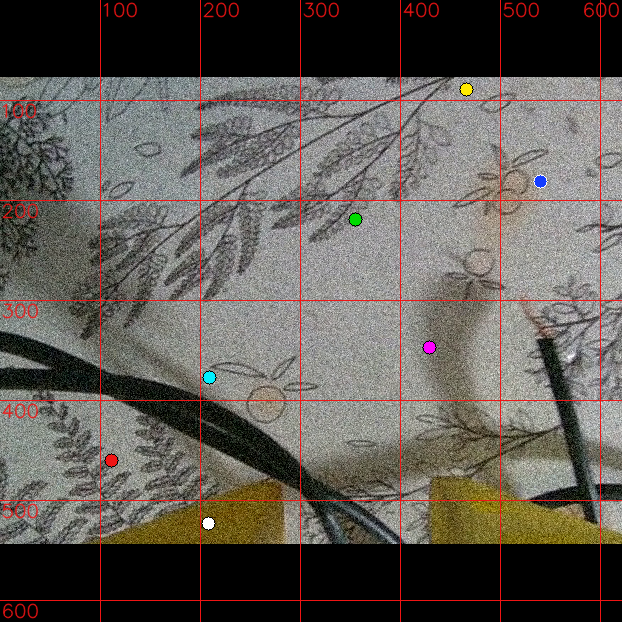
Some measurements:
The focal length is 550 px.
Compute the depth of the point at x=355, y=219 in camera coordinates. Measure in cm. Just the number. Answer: 11.0
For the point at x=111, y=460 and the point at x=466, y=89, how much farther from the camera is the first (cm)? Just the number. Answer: 2.1
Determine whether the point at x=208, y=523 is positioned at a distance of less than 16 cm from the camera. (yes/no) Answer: yes
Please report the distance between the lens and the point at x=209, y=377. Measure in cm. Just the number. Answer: 11.9
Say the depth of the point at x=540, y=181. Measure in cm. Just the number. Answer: 10.3
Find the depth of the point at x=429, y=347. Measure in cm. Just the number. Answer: 11.0
